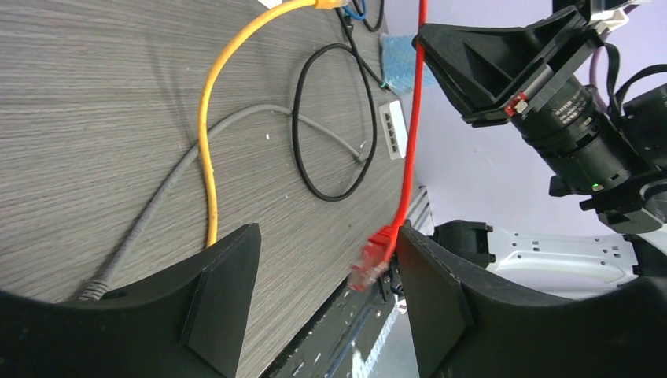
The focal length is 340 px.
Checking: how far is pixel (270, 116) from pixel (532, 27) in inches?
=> Around 9 in
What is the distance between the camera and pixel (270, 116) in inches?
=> Around 13 in
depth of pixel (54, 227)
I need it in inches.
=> Around 7 in
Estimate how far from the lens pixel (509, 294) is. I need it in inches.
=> Around 3 in
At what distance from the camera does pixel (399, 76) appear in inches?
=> Around 26 in
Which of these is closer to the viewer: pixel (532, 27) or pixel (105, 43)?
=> Pixel (105, 43)
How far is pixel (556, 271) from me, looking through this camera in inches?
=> Around 19 in
